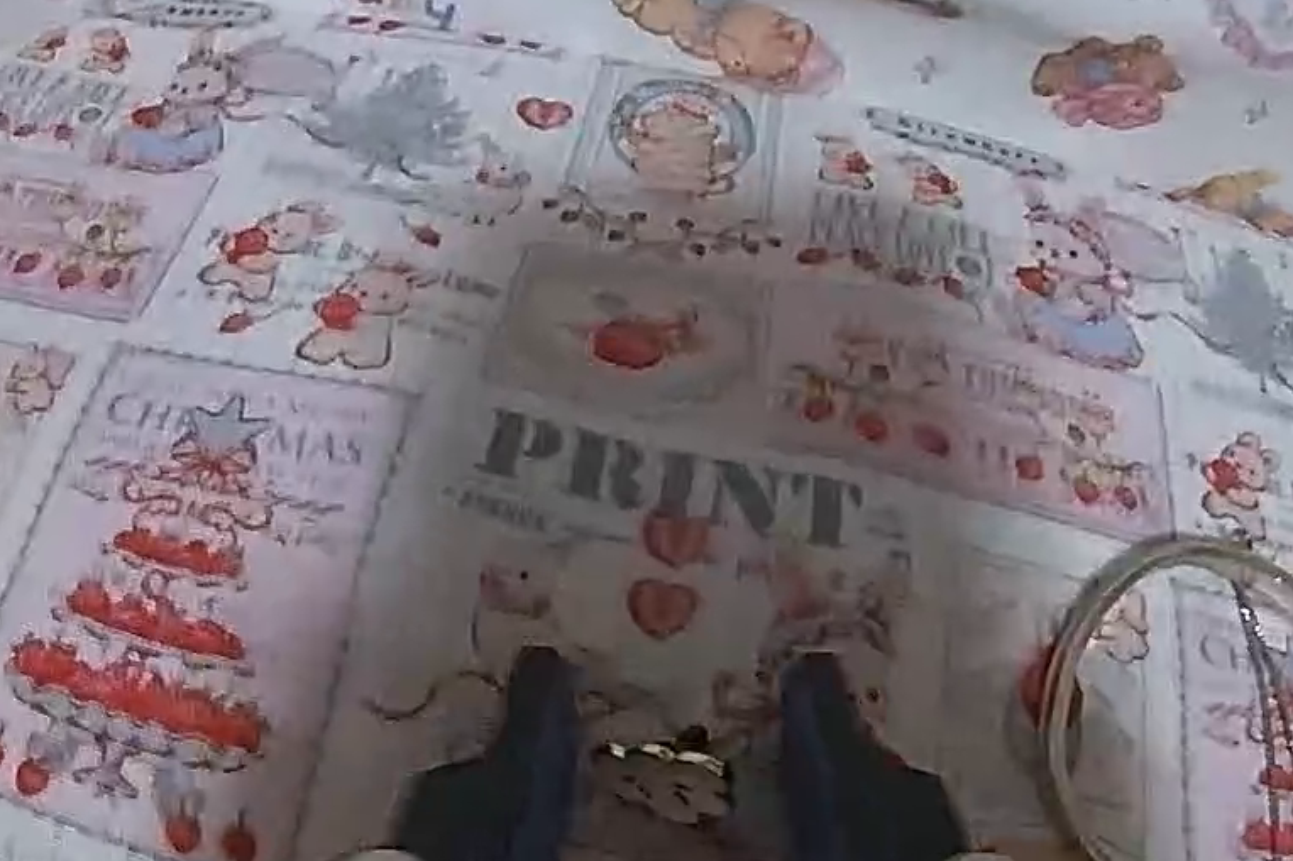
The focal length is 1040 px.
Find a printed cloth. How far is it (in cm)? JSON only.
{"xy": [684, 27], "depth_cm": 20.0}
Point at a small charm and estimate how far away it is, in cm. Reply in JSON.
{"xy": [674, 775], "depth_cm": 12.3}
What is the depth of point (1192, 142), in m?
0.196
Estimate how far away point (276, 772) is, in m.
0.118
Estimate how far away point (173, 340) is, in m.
0.152
